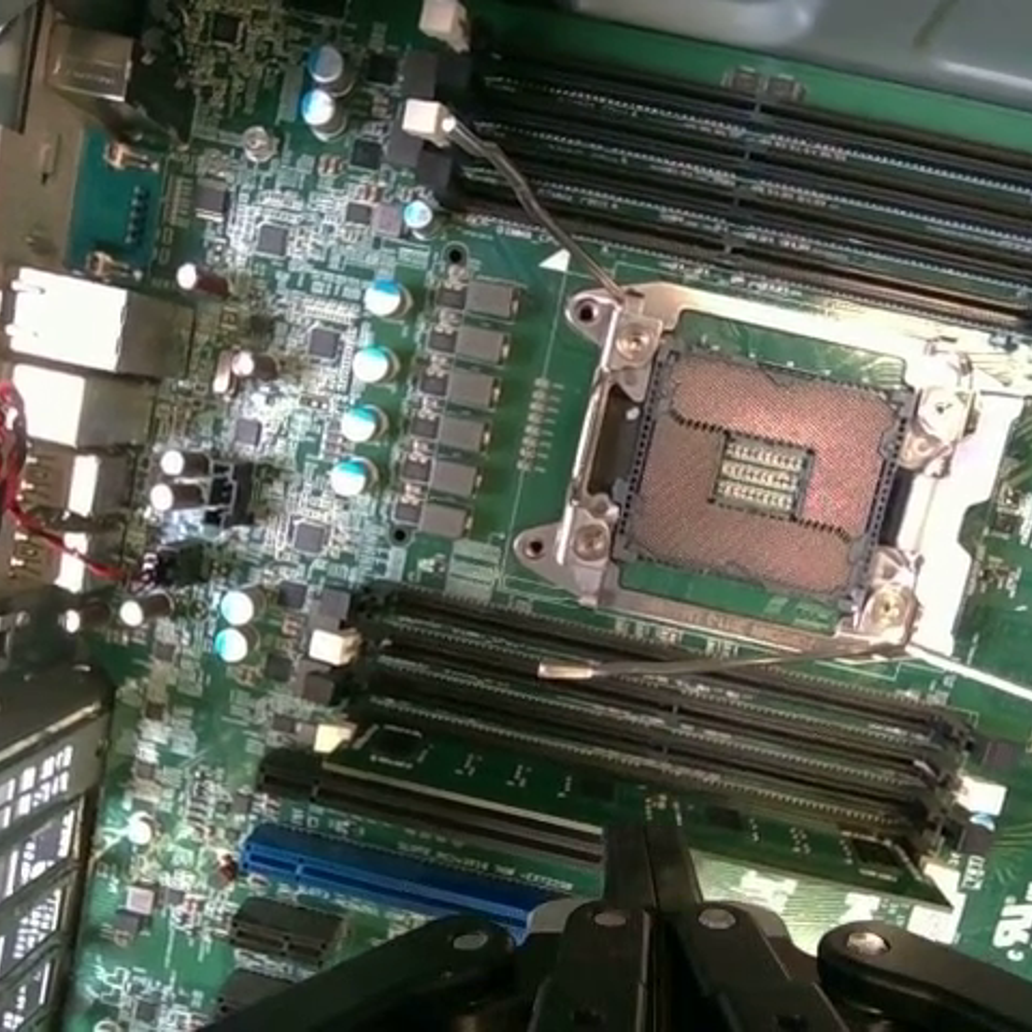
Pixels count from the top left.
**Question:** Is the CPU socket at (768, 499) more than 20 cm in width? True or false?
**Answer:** False

